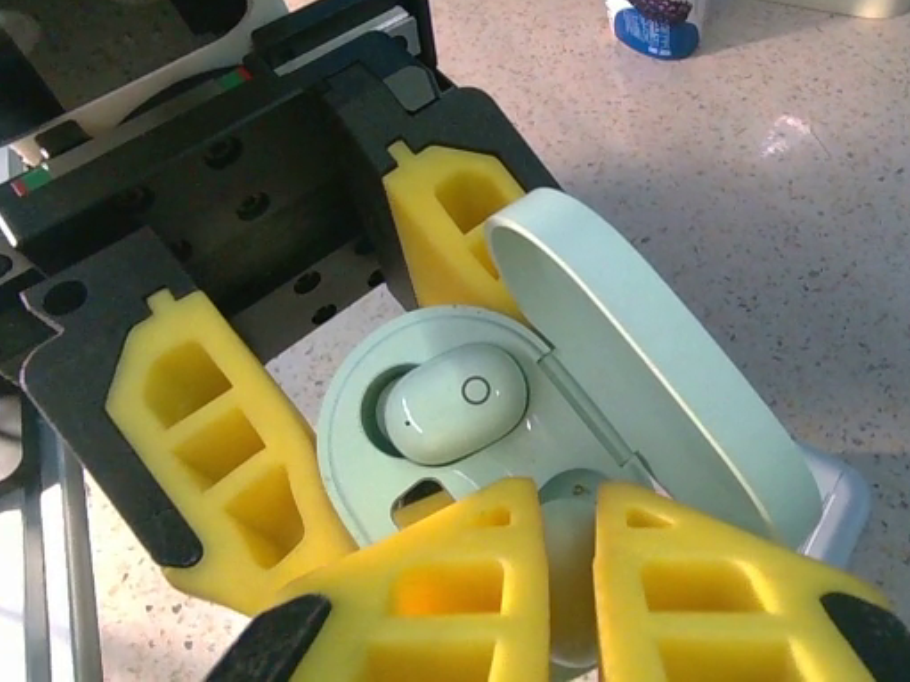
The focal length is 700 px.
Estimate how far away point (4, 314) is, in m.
0.12
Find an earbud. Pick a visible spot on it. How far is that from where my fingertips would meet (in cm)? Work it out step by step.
Where the fingertips would meet: pixel (572, 520), depth: about 9.3 cm
Earbud: pixel (462, 401), depth: about 9.8 cm
Ahead = object depth - fingertip depth = 9.8 - 9.3 = 0.5 cm
Right of the fingertips: about -1.5 cm
Down from the fingertips: about -1.5 cm
Straight-line distance = sqrt(ahead^2 + right^2 + down^2) = sqrt(0.5^2 + (-1.5)^2 + (-1.5)^2) = 2.2 cm
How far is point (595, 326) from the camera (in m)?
0.09
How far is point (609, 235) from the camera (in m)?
0.08
